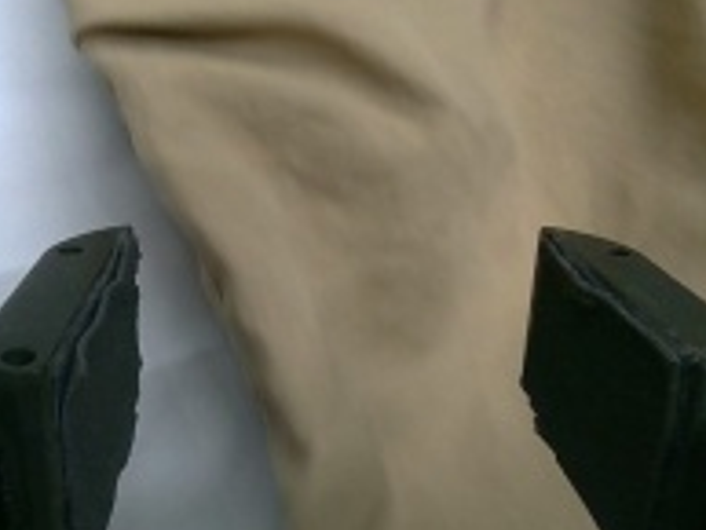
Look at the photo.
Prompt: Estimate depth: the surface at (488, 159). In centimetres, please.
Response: 14.0 centimetres

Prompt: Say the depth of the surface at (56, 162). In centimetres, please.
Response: 12.9 centimetres

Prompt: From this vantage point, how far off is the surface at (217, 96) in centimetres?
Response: 11.2 centimetres

